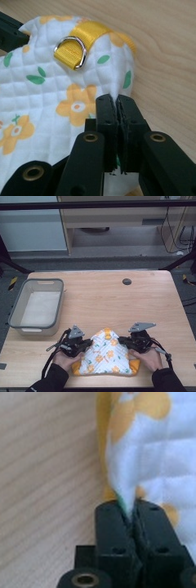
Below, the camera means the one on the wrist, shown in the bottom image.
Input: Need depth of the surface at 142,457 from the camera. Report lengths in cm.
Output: It's 9.2 cm away.
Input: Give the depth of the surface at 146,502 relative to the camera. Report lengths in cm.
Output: About 9.1 cm from the camera.
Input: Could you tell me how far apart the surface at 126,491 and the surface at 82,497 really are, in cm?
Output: ~6.0 cm
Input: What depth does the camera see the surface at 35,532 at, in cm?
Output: Somewhere near 13.8 cm.
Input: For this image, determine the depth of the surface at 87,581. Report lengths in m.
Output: Its depth is about 0.068 m.
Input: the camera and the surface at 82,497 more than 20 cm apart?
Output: no
